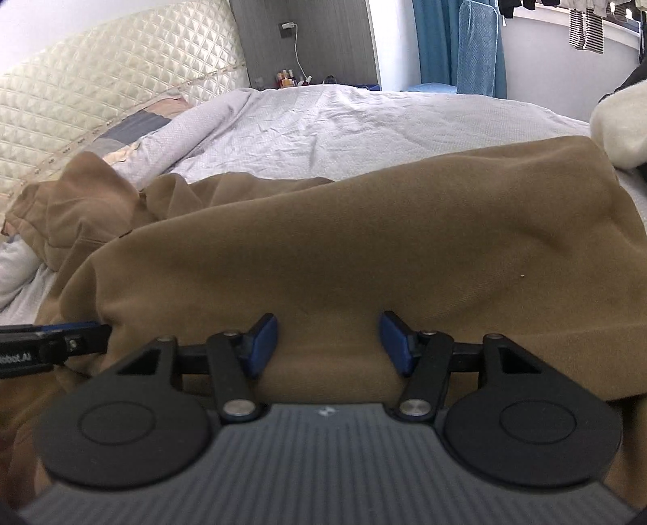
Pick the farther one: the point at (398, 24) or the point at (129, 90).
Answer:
point at (398, 24)
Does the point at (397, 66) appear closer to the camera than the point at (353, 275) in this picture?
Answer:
No
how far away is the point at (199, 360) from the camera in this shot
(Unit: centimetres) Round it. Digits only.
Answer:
9
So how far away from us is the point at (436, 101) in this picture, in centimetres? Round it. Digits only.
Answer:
68
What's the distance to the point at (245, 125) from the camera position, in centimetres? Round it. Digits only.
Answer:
75
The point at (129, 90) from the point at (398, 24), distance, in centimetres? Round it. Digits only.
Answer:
162
